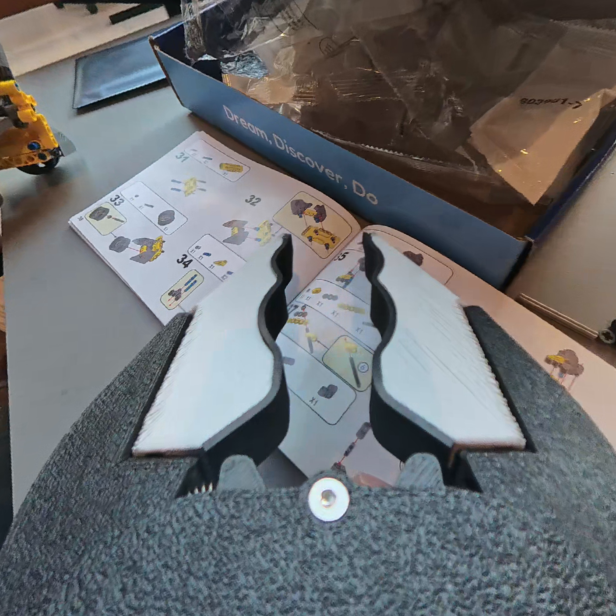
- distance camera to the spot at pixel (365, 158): 18.9 centimetres.
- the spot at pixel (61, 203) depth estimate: 29.3 centimetres.
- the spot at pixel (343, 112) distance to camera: 21.2 centimetres.
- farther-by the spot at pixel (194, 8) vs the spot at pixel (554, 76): 7.1 centimetres.
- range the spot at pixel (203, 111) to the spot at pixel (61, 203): 13.8 centimetres.
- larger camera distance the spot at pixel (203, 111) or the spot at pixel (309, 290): The spot at pixel (203, 111).
